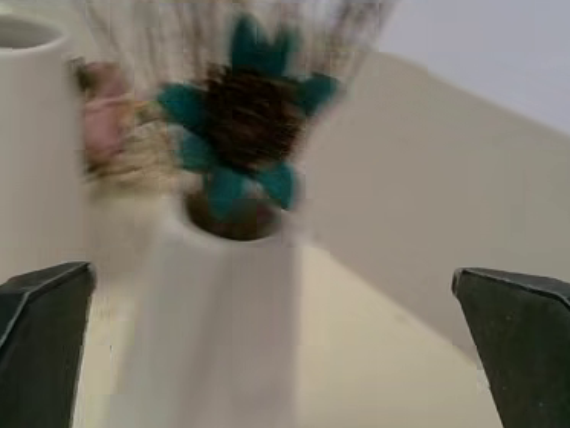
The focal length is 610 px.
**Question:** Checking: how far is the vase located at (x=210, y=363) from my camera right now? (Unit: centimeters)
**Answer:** Around 19.0 cm

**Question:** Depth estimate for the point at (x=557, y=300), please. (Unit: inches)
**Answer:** Around 3.2 in

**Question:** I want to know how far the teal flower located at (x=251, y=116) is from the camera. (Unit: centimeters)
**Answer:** Around 16.2 cm

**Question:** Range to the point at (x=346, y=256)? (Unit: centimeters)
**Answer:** Around 44.8 cm

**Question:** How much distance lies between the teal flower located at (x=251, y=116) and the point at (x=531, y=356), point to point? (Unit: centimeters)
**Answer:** Around 9.9 cm

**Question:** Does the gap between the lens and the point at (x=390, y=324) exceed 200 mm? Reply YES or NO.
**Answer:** YES

